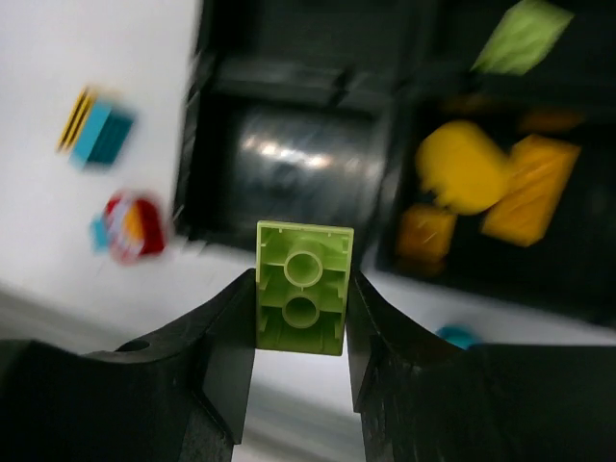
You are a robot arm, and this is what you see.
Query: Assess if point (x=592, y=378) is at a larger distance from the camera than the lime green lego @ (x=305, y=273).
Result: no
Query: Tell me the distance between the camera and point (x=198, y=352).
Result: 7.2cm
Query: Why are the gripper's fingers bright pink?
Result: They aren't pink; they're black.
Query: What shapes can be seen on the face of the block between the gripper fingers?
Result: two round circles
Query: How far back from the lens is point (x=460, y=108)?
Result: 22.9cm
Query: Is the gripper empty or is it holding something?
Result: The gripper is holding a block between its two fingers.
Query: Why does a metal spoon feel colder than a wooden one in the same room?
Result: Metal conducts heat away from your hand faster than wood does.
